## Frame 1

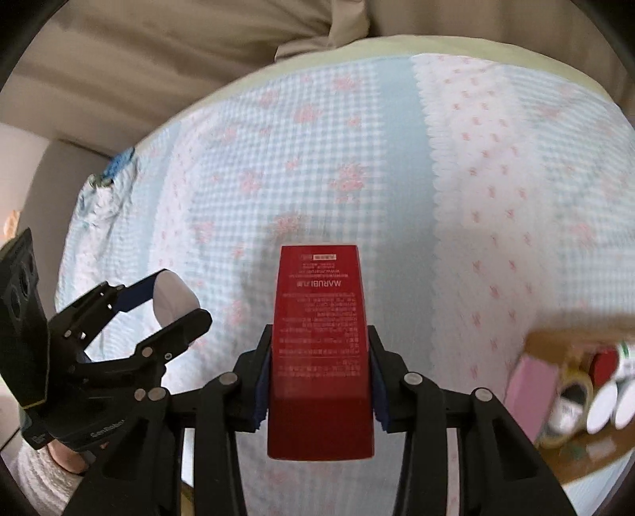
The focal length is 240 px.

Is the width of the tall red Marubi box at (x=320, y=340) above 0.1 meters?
No.

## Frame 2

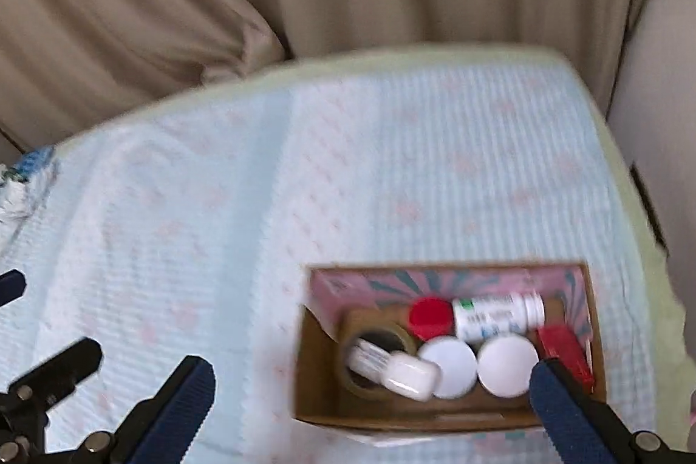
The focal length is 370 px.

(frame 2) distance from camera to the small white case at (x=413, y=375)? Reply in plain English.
Maybe 0.370 meters.

